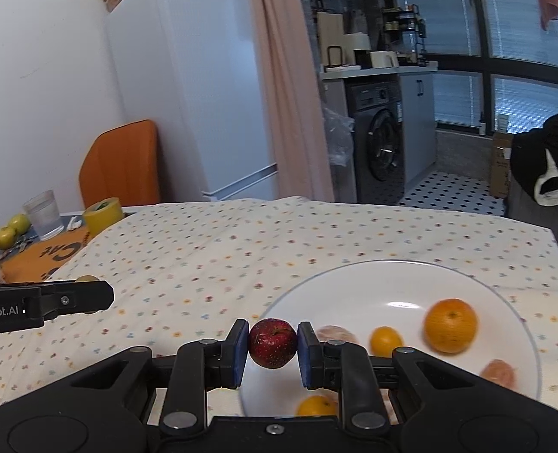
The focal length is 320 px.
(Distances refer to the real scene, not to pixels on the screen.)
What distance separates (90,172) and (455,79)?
2.61m

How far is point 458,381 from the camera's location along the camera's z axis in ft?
0.22

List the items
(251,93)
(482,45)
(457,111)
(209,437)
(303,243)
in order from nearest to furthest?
(209,437)
(303,243)
(251,93)
(482,45)
(457,111)

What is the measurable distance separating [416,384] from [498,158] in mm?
2382

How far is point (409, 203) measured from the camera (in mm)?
2019

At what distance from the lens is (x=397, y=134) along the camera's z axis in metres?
1.86

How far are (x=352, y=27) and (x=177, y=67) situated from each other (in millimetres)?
1879

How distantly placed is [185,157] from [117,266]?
70.4 cm

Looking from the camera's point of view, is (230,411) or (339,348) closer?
(339,348)

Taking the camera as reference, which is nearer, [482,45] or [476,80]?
[482,45]

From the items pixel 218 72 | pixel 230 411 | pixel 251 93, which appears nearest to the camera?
pixel 230 411

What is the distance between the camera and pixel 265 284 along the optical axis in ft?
1.08

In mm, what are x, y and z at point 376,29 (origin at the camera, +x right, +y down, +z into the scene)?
(819, -1678, 2244)

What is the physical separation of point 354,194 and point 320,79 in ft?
2.06

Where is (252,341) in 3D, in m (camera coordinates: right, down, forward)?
(-0.010, 0.046, 0.122)

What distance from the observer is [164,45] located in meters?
0.88

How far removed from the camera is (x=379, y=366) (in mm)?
85

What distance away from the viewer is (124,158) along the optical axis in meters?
1.16

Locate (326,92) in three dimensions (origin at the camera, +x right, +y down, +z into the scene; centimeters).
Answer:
(23.0, -66.0, 146.2)

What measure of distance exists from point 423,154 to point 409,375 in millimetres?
2510

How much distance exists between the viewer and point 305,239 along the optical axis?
0.40m

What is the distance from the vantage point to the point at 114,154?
3.839ft

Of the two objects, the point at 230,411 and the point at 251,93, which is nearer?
the point at 230,411
